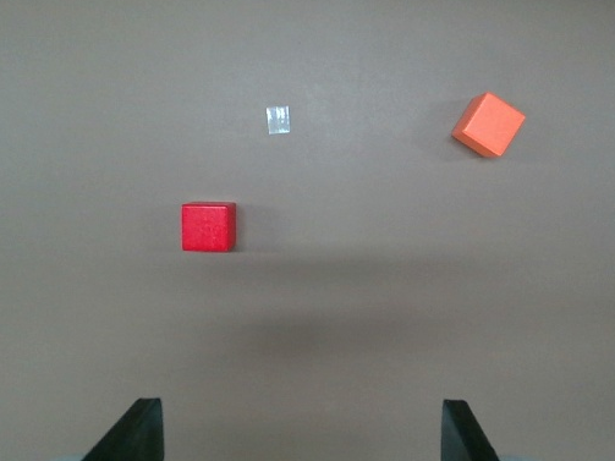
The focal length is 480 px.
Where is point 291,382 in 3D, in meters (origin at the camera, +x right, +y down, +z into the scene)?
(-0.019, 0.184, 0.575)

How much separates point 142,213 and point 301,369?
26.2 cm

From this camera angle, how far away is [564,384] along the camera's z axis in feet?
1.85

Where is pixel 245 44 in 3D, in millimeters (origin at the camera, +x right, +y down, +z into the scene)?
(-68, -205, 526)

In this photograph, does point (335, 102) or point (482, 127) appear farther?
point (335, 102)

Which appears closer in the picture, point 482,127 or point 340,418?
point 482,127

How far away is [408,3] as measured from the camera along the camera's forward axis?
1.684ft

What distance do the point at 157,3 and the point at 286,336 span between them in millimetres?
402

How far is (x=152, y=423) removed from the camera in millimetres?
145

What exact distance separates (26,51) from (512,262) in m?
0.60

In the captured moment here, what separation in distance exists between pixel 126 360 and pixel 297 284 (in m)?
0.23

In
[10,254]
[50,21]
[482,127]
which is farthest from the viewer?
[10,254]

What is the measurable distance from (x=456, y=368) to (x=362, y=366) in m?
0.12

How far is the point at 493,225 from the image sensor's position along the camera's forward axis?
542 millimetres

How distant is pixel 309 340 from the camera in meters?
0.57

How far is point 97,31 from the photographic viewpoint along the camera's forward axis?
52.9 cm

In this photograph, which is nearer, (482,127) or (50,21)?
(482,127)

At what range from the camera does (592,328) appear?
553 mm

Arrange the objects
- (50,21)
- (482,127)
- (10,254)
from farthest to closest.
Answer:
(10,254) > (50,21) > (482,127)

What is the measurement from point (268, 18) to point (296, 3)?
0.04 m

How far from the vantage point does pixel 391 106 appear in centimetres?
52.9

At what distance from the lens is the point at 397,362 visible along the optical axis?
1.862 feet

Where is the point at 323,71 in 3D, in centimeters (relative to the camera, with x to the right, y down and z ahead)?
(1.8, -17.7, 52.6)
